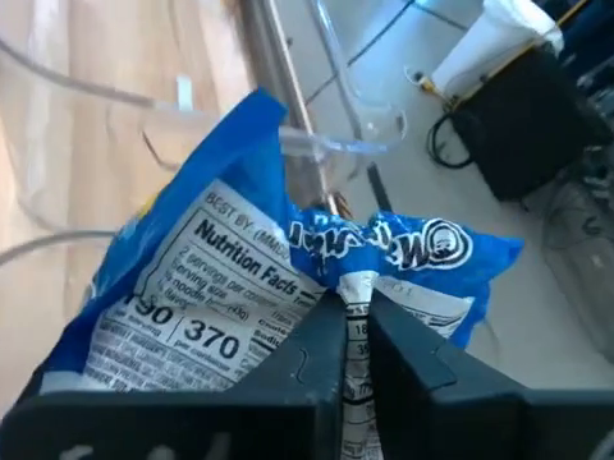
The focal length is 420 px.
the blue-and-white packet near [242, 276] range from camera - 10 centimetres
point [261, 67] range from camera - 34 centimetres
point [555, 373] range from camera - 160 centimetres
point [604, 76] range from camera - 224 centimetres
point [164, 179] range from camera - 25 centimetres
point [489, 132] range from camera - 202 centimetres
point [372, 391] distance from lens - 9 centimetres
